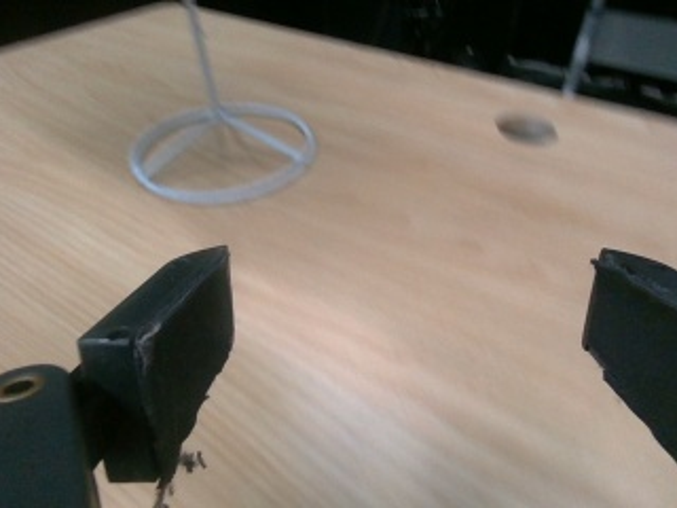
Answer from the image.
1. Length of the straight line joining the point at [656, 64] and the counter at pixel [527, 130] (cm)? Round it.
~136 cm.
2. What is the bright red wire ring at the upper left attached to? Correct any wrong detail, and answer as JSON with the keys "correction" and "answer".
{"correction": "The wire ring is light grey or white, not bright red.", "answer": "It is joined by spokes to a thin upright rod."}
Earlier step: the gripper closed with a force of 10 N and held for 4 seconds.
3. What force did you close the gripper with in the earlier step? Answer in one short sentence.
I closed the gripper with a force of 10 N.
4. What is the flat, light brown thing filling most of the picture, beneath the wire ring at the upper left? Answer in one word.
Table
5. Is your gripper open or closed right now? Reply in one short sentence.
My gripper is open.
